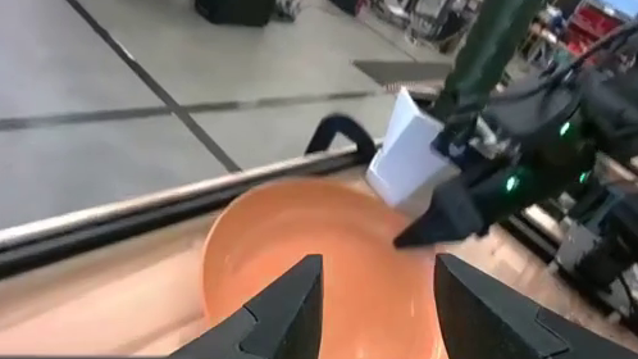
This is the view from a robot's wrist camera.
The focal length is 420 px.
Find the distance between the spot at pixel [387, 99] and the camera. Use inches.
Approximately 148.5 in
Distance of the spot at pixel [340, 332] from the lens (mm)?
Approximately 368 mm
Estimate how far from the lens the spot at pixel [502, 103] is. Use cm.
Approximately 35.3 cm
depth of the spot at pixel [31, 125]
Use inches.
Approximately 68.8 in
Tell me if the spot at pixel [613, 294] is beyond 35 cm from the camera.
Yes
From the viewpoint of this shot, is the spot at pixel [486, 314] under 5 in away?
Yes
